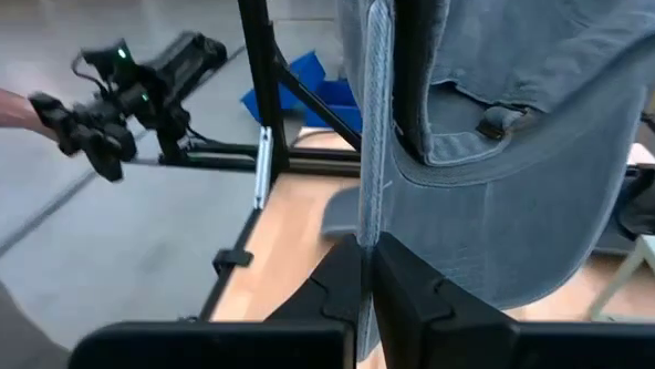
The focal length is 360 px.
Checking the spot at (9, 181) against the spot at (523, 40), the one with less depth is the spot at (523, 40).
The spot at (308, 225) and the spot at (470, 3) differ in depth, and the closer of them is the spot at (470, 3).
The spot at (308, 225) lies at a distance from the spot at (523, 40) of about 50 cm.
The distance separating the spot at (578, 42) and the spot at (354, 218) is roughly 42 cm.
